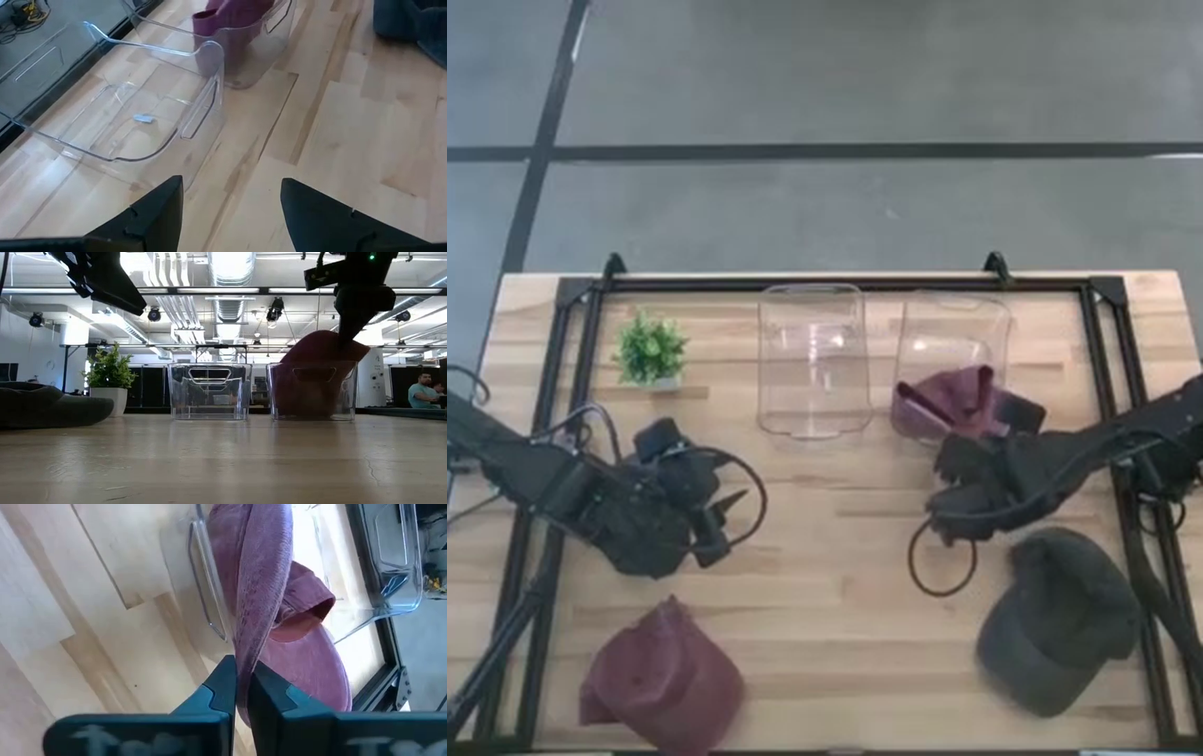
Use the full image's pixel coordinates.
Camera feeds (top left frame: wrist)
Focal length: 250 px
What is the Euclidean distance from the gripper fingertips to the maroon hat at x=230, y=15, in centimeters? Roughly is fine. Distance from the claw tips to the maroon hat at x=230, y=15 is estimated at 27 centimeters.
